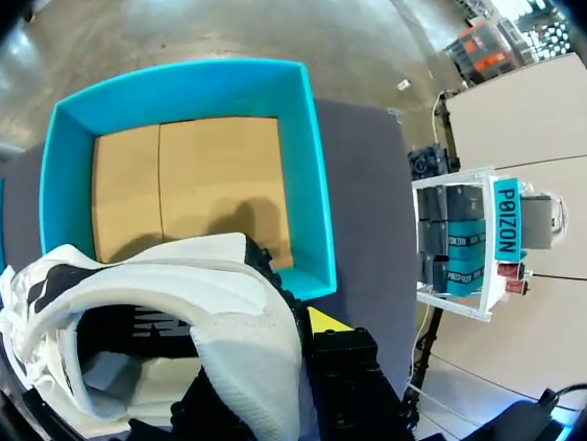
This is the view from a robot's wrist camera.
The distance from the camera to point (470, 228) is 0.968 meters.
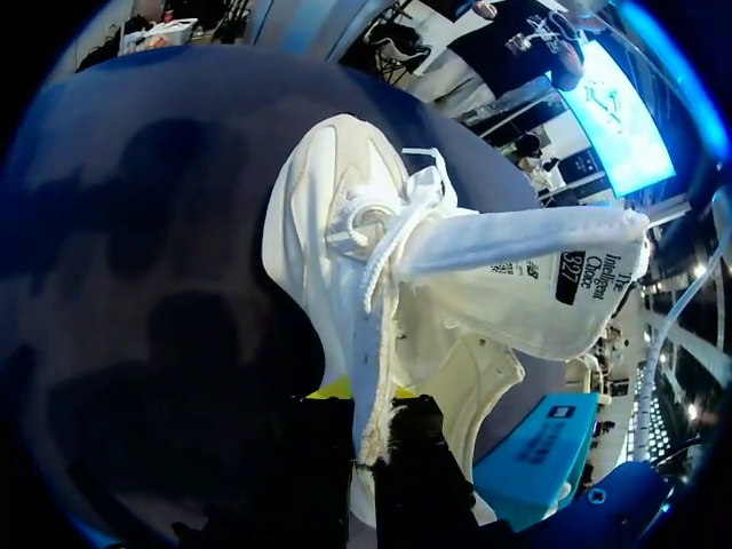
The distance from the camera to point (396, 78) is 1.588 meters.
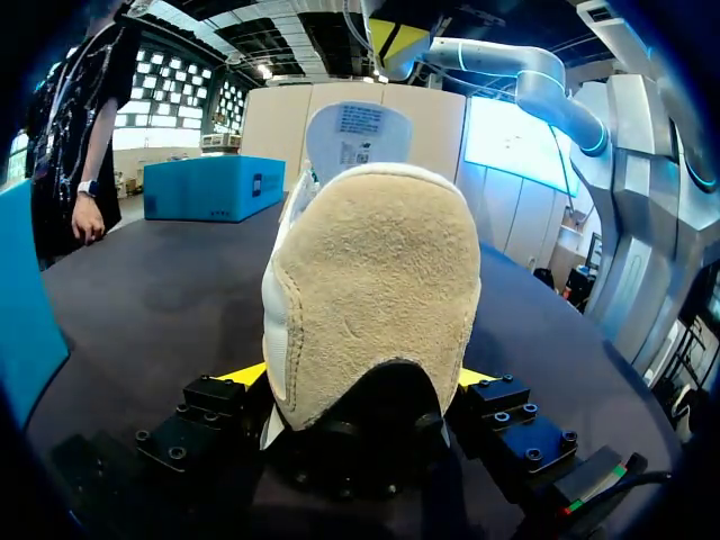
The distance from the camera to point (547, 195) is 1.933 meters.
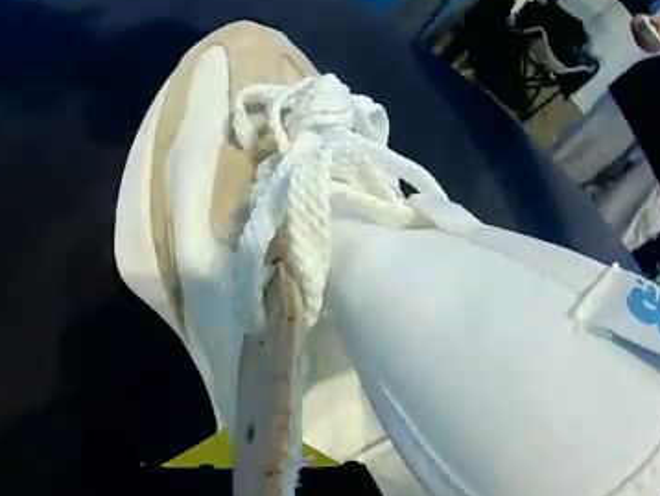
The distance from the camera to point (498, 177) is 0.383 meters.
